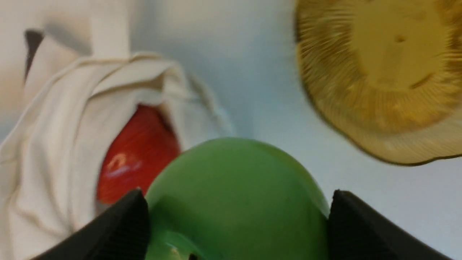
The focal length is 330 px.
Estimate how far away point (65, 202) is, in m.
0.232
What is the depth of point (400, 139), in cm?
31.1
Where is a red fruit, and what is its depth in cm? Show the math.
Pixel: (143, 151)
Edge pixels: (107, 203), (164, 121)
Size in pixels = sqrt((164 - 107)**2 + (203 - 121)**2) = 100 px
True size ~ 7.2 cm
Distance = focal length * true size / size in pixels = 330 * 7.2 / 100 = 23.8 cm
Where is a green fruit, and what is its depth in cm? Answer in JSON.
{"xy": [239, 208], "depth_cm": 10.1}
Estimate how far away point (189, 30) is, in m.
0.288
